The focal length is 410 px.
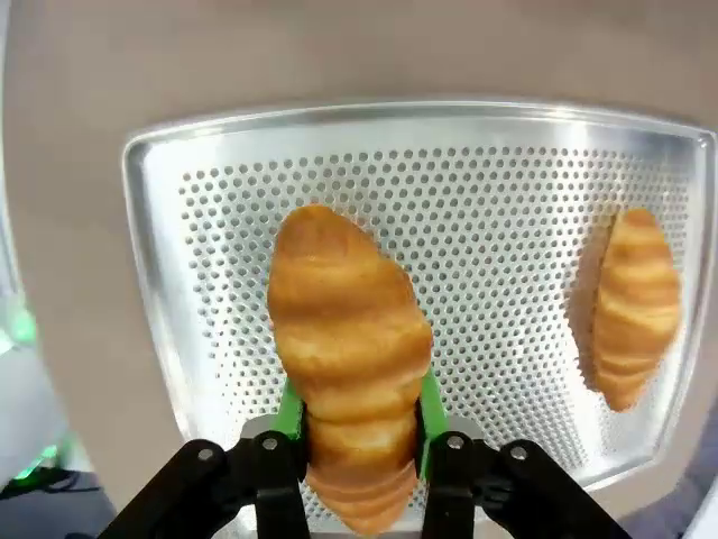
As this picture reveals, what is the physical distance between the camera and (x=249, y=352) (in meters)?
0.24

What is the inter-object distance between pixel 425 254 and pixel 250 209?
0.10 metres

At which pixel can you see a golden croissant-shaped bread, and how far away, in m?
(349, 338), 0.108 m

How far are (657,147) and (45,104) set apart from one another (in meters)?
0.40

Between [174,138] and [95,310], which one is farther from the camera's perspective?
[95,310]

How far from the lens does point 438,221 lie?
0.725 feet

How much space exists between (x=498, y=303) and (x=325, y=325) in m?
0.16

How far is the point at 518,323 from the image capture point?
244 mm

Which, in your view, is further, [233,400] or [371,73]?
[233,400]

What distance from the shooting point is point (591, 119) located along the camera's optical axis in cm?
20.7

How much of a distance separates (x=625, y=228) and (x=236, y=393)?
10.43 inches

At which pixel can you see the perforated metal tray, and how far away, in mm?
(494,202), 222 mm

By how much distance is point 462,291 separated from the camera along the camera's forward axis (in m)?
0.23

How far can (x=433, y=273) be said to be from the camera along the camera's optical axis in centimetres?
23.0

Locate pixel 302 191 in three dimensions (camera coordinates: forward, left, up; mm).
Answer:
(211, 31, 46)

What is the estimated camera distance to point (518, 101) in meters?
0.20

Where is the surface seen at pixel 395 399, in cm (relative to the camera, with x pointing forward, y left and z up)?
(11.1, -1.0, -3.4)

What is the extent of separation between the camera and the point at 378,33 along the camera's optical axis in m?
0.19

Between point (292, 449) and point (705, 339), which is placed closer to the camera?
point (292, 449)
